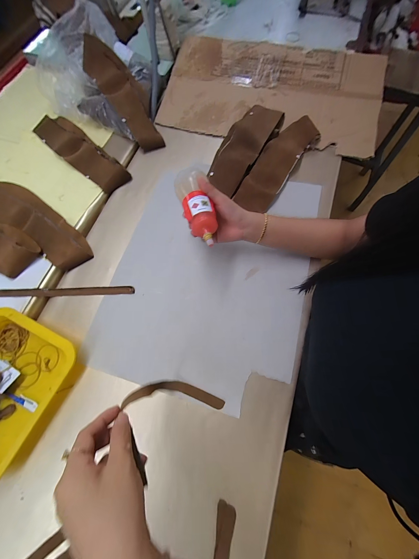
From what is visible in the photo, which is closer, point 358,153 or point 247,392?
point 247,392

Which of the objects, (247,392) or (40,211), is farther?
(40,211)

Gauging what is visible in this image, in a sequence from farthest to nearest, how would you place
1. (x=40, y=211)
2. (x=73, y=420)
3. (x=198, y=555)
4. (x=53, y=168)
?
(x=53, y=168) → (x=40, y=211) → (x=73, y=420) → (x=198, y=555)

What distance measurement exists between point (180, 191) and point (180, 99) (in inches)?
16.00

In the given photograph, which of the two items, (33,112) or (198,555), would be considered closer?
(198,555)

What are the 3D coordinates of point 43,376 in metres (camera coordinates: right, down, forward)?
(-0.311, 0.182, 0.398)

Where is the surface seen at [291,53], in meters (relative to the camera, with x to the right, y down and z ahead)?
(0.237, -0.650, 0.609)

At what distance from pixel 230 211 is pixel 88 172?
0.417 m

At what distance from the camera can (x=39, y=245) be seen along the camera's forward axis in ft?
1.568

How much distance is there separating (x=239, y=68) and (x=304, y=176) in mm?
394

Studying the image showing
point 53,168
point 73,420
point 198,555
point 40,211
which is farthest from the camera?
point 53,168

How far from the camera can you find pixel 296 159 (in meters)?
0.515

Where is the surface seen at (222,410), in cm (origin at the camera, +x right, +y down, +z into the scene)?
(2.2, 23.2, 37.5)

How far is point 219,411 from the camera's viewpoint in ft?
1.232

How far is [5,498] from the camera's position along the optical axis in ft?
1.138

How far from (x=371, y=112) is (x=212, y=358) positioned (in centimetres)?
72.7

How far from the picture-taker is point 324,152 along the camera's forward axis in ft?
1.793

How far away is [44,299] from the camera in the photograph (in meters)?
0.450

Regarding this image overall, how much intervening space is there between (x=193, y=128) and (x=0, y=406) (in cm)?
76.0

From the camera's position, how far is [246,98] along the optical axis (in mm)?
593

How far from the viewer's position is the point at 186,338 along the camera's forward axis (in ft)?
1.353

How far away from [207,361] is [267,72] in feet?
2.582

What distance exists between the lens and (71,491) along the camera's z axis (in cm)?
17.1
